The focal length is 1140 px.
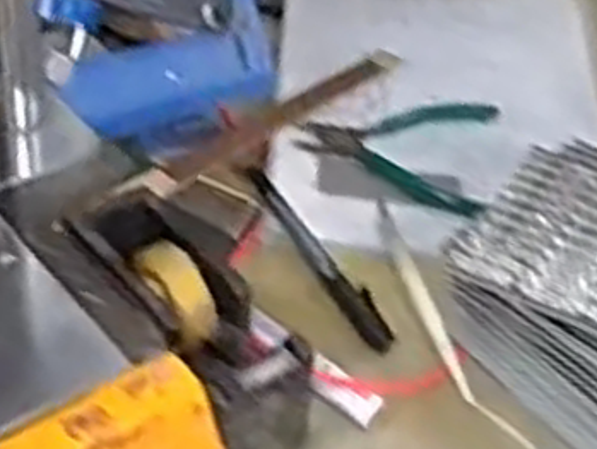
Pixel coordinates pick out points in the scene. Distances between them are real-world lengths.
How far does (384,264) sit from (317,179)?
3.17 inches

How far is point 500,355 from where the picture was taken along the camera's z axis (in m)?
0.536

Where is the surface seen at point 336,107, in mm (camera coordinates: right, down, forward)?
(23, -72, 691)

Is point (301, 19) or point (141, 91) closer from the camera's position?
point (141, 91)

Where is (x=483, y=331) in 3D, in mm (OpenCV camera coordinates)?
(89, 51, 548)

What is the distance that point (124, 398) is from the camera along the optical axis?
15.98 inches

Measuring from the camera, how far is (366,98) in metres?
0.701

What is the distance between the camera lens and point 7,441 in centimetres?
38.8

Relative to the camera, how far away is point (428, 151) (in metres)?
0.673

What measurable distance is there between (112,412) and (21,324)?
0.233m

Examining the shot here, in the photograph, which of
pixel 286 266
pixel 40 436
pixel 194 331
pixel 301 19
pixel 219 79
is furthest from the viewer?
pixel 301 19

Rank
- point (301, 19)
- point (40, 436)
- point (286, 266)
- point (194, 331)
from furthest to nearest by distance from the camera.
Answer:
point (301, 19)
point (286, 266)
point (194, 331)
point (40, 436)

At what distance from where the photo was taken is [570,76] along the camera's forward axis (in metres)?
0.764

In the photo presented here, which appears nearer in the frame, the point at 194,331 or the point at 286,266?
the point at 194,331

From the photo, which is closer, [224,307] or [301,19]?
[224,307]

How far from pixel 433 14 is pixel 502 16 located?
0.050 metres

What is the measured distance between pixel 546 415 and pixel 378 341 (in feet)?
0.289

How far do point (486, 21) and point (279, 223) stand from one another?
0.949ft

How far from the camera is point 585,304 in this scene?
1.622 ft

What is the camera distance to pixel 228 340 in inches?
19.12

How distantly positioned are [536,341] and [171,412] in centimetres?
19.2

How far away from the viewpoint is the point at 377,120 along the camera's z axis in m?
0.689

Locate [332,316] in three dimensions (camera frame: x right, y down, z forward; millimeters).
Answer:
(17, 46, 570)
